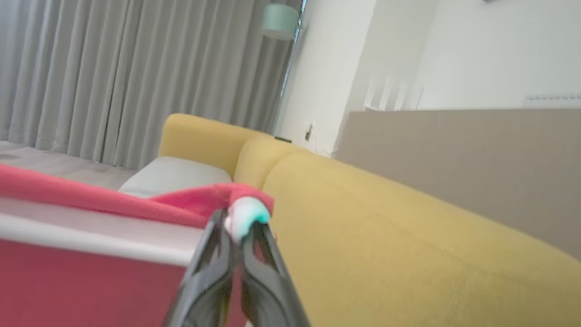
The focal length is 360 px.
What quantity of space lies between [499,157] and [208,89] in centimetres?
295.8

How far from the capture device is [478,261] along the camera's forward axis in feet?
1.373

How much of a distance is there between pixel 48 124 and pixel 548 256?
12.187ft

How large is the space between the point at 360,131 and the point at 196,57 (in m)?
2.329

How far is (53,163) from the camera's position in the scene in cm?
271.3

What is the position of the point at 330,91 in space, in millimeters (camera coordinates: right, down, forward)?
(201, -372, 1966)

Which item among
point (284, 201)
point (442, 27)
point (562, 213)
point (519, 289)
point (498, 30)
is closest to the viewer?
point (519, 289)

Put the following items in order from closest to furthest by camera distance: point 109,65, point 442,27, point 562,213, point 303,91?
1. point 562,213
2. point 442,27
3. point 303,91
4. point 109,65

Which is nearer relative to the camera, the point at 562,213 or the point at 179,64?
the point at 562,213

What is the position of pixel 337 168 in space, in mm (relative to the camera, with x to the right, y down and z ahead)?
(120, 16, 980)

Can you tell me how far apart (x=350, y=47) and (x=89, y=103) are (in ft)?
8.299

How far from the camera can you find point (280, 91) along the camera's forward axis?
354.9cm

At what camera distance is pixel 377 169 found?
1.287 metres

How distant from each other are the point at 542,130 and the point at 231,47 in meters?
3.055

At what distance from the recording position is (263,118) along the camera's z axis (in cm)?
354.2

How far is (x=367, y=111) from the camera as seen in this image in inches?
59.27

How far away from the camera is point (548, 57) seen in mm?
1087

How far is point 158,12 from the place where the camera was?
322.7 cm

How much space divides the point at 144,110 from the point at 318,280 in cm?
310.0

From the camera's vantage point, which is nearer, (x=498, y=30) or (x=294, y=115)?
(x=498, y=30)

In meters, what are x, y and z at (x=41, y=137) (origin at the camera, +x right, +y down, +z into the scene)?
(-2.346, -0.258, 3.089)

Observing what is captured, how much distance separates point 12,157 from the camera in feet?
8.400

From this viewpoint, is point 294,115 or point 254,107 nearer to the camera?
point 294,115
